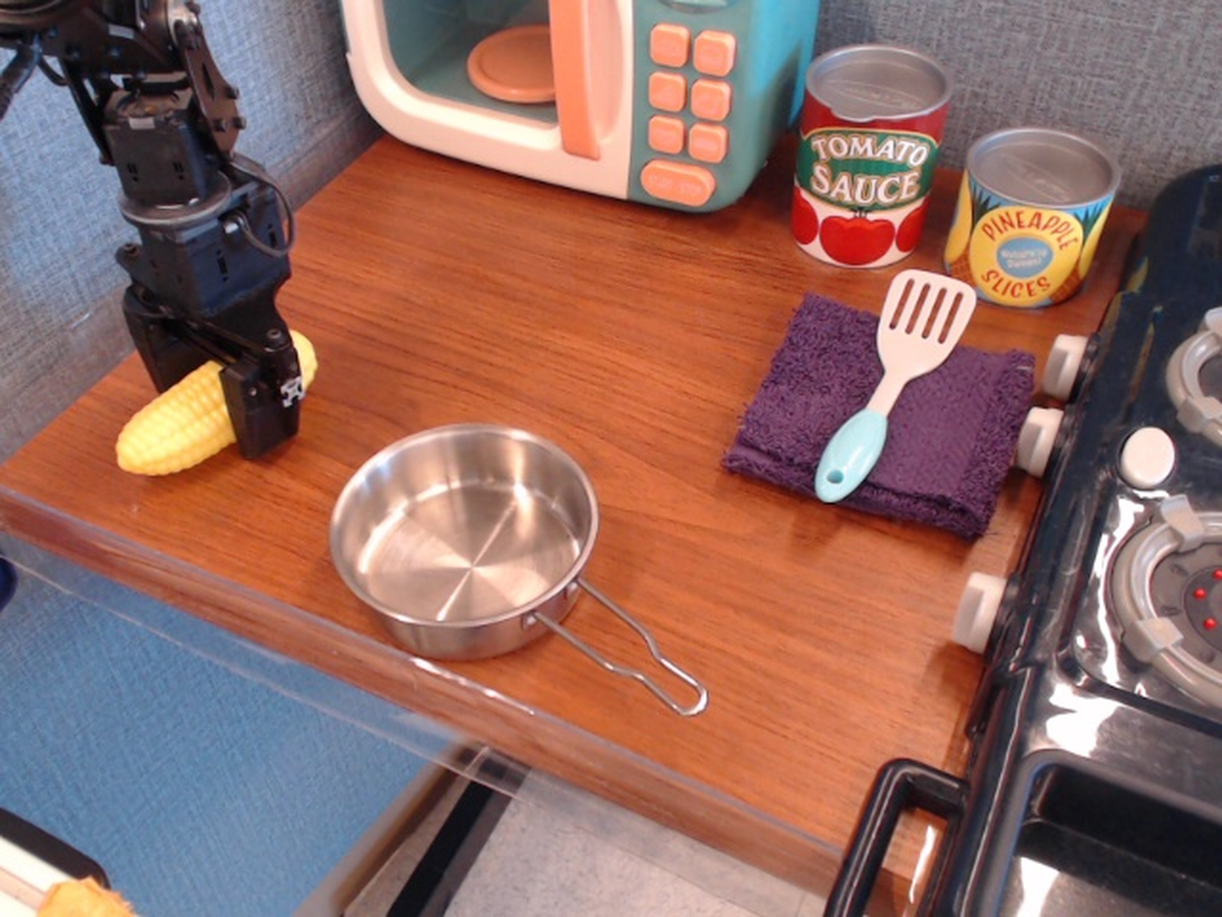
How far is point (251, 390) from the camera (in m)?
0.449
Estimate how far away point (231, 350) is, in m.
0.461
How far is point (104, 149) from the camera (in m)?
0.414
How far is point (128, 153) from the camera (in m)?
0.407
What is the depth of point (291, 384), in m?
0.451
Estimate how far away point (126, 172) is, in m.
0.412
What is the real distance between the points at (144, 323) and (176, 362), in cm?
2.6
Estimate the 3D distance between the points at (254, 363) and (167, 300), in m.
0.045
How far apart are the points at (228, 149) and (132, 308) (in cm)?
9.2
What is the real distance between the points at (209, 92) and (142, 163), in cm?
3.5
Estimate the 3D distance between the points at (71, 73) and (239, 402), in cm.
13.0
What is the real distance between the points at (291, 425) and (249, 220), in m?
0.088
